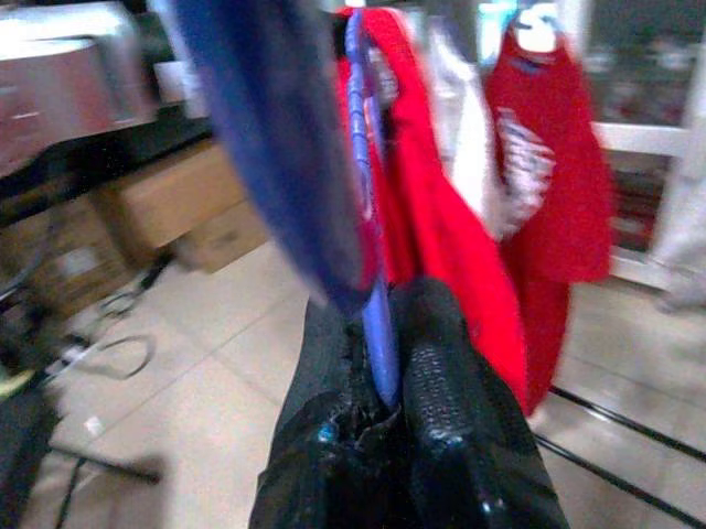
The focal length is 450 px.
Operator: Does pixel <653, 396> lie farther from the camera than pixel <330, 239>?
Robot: Yes
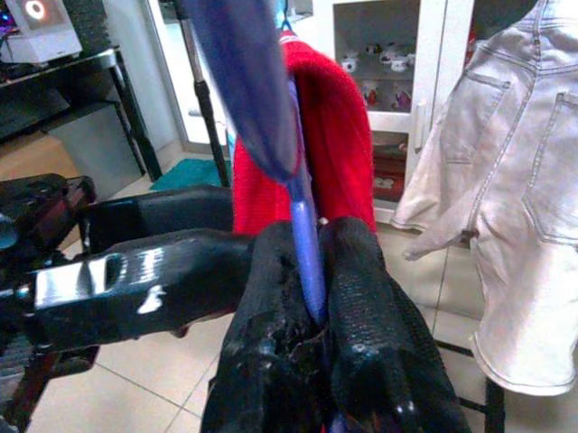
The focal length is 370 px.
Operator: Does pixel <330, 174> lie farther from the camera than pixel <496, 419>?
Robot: No
